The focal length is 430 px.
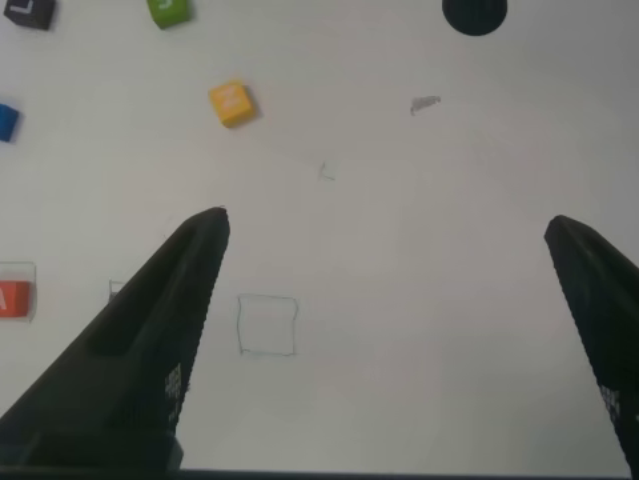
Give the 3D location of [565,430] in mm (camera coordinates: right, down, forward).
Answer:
(205, 158, 341)

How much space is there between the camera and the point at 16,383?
0.377 metres

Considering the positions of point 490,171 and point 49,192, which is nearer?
point 490,171

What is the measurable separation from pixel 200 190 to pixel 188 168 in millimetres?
22

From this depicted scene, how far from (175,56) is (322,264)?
22.7 centimetres

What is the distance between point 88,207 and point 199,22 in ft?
0.625

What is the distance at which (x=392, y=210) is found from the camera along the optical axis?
369 millimetres

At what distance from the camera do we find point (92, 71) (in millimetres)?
400

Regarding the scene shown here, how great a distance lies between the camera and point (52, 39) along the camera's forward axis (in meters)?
0.406

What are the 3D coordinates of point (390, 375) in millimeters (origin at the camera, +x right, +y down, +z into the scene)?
(60, 113, 357)

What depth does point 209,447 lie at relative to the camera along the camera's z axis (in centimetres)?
36.2

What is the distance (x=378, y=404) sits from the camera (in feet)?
1.165

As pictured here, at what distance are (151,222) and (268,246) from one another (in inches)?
4.06

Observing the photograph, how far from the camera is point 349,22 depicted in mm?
387

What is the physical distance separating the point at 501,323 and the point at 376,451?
149 millimetres

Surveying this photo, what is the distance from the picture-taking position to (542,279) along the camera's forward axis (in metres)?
0.354

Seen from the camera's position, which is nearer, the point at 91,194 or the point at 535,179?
the point at 535,179

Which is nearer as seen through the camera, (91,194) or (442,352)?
(442,352)

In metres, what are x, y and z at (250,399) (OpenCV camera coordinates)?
(-0.056, 0.133, 0.363)

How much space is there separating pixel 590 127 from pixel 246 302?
0.336 m

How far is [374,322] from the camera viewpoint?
0.362 m
